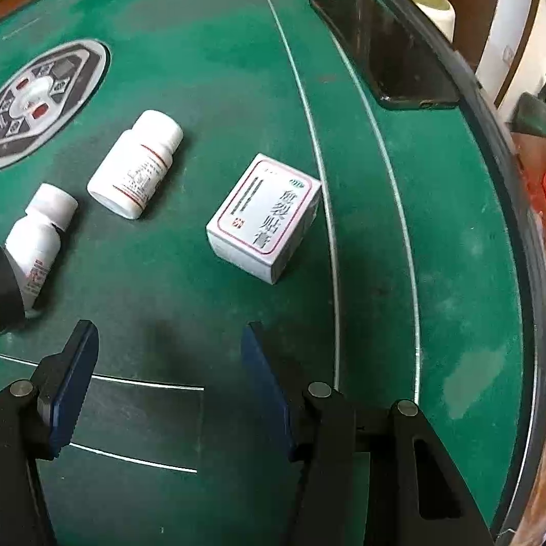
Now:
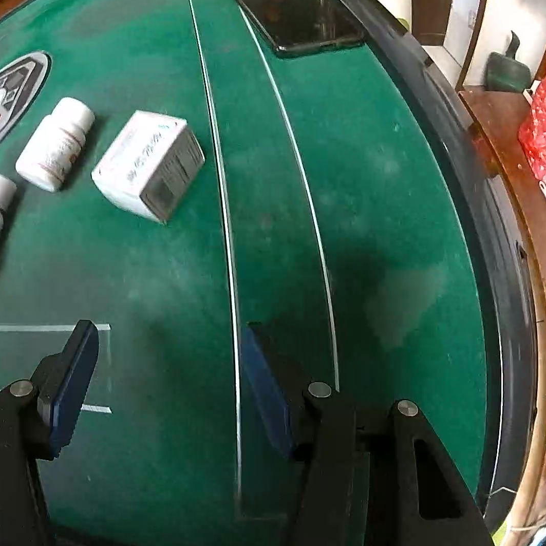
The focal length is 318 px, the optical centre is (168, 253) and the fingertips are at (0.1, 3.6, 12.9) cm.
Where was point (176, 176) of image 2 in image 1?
[297, 237]
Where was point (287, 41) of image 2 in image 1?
[391, 91]
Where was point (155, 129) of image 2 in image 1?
[287, 185]
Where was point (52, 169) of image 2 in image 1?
[135, 195]
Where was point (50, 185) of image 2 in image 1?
[129, 213]
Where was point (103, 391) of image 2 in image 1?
[191, 452]
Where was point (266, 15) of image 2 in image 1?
[364, 51]
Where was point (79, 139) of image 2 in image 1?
[167, 162]
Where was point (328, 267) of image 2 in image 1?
[421, 346]
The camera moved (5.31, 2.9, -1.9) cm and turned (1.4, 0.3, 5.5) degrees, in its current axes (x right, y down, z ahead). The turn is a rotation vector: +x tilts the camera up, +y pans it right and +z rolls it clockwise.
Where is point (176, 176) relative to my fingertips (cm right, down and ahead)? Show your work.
In image 1: (297, 237)
Lens distortion: small
Without the rotation = (297, 237) rotated by (-1.4, -0.3, -5.5) degrees = (293, 233)
Shift in x = 293 - 176 = 117 px
Pixels from centre = 293 - 168 = 125 px
Depth = (focal length * move right - pixels from centre * move ahead) / shift = (318 * 5.31 - 125 * (-1.9)) / 117 = (1688.58 - (-237.5)) / 117 = 1926.08 / 117 = 16.5 cm
Right of the camera = (x - centre x) * depth / focal length = (176 - 168) * 16.5 / 318 = 0.4 cm
Down from the camera = (y - centre y) * depth / focal length = (176 - 253) * 16.5 / 318 = -4.0 cm
Offset = (right, down, depth) - fingertips = (0.4, -4.0, 16.5) - (0.1, 3.6, 12.9) = (0.3, -7.6, 3.6) cm
Would closing now pinch that exact spot? no
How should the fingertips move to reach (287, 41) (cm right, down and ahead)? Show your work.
In image 1: (391, 91)
Lens distortion: too large to triangulate
Depth ~ 17.4 cm
Right of the camera ~ 8.3 cm
Down from the camera ~ -14.8 cm
Offset = (right, down, depth) - fingertips = (8.3, -14.8, 17.4) - (0.1, 3.6, 12.9) = (8.2, -18.4, 4.5) cm
Would closing now pinch that exact spot? no
